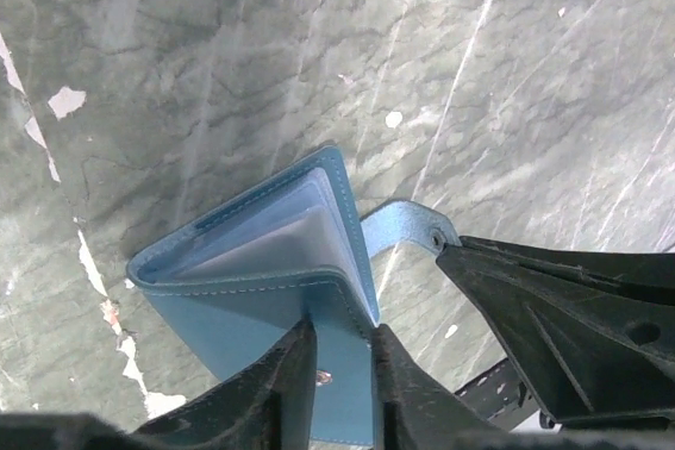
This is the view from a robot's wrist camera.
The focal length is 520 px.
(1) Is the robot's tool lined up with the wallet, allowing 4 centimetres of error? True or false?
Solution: True
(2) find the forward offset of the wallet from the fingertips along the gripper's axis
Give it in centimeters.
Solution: Approximately 1.9 centimetres
